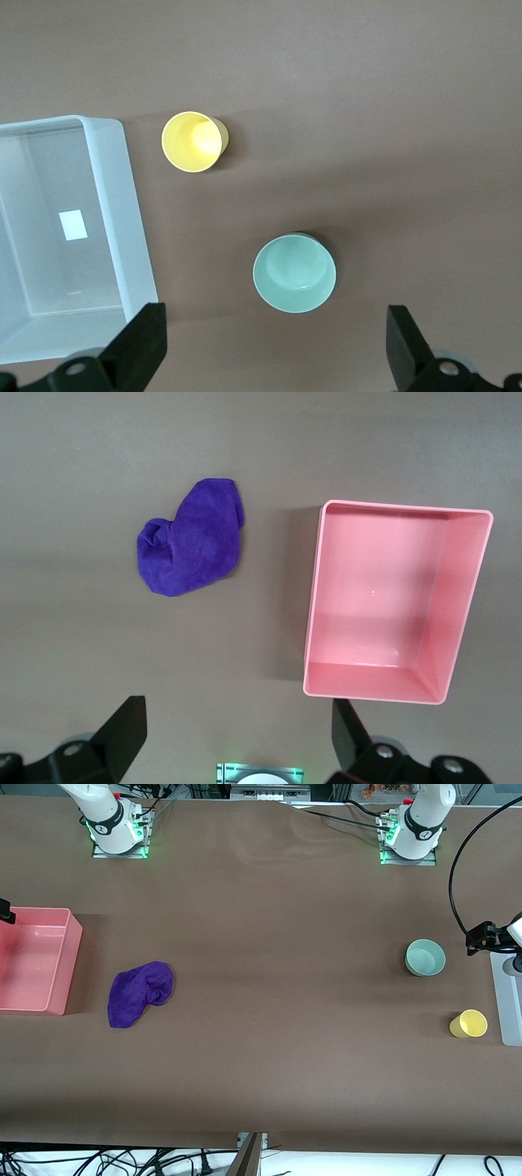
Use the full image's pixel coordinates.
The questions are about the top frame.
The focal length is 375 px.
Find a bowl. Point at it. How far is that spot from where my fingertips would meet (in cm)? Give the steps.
Where the fingertips would meet: pixel (278, 310), depth: about 16.4 cm
Bowl: pixel (295, 273), depth: about 58.1 cm
Ahead = object depth - fingertip depth = 58.1 - 16.4 = 41.7 cm
Right of the fingertips: about 0.0 cm
Down from the fingertips: about 9.8 cm
Total distance = sqrt(ahead^2 + right^2 + down^2) = sqrt(41.7^2 + 0.0^2 + 9.8^2) = 42.8 cm
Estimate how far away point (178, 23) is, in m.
0.521
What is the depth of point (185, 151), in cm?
52.4
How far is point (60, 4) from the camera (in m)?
0.523
